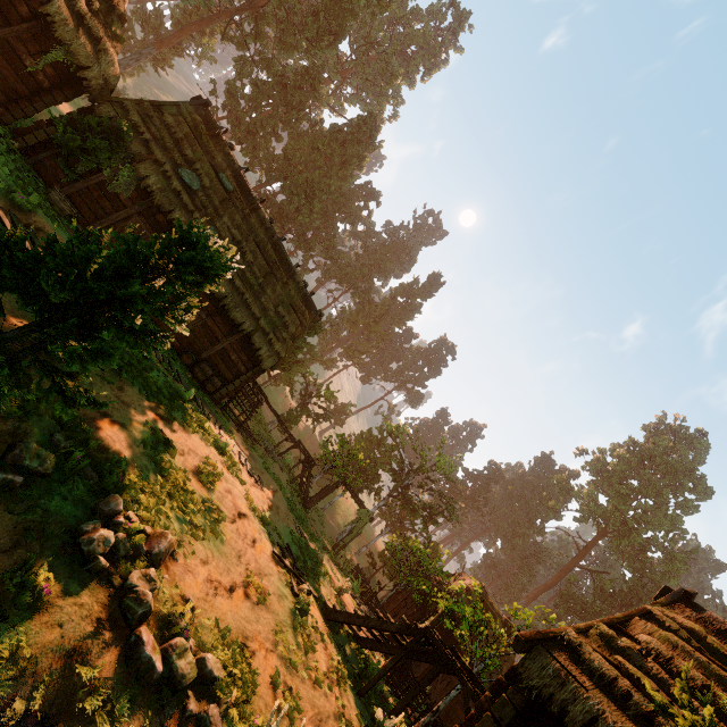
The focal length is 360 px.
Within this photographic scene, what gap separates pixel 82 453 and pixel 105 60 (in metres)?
15.0

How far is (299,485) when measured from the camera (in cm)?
2550

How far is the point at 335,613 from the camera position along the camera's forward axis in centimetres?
1020

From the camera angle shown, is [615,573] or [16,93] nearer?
[16,93]

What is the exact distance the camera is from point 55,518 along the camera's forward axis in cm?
473

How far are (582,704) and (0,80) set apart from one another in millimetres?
22062

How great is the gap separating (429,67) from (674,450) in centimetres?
7186

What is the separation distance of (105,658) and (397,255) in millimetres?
62789

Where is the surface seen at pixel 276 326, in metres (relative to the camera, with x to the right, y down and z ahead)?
(-4.65, -1.97, 19.44)

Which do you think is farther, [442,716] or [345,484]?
[345,484]

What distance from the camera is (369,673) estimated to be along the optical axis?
969 centimetres

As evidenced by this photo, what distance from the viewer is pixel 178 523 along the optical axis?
6984 mm

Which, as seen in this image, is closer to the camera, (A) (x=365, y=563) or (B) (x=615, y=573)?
(A) (x=365, y=563)

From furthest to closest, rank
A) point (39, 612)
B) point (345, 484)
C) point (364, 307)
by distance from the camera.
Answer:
point (364, 307) > point (345, 484) > point (39, 612)

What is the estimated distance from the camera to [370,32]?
2024 inches

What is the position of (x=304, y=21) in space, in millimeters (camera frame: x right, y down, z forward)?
(-6121, -35833, 38031)

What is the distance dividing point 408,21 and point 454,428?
69939 millimetres

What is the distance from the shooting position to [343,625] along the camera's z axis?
35.6 feet

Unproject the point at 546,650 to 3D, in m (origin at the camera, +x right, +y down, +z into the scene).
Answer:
(3.18, 4.98, 6.31)

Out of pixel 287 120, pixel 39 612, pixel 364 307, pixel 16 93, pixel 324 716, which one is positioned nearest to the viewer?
pixel 39 612

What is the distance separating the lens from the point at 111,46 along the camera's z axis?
13234 millimetres

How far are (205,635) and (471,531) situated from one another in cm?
7056

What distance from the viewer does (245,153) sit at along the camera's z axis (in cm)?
3912
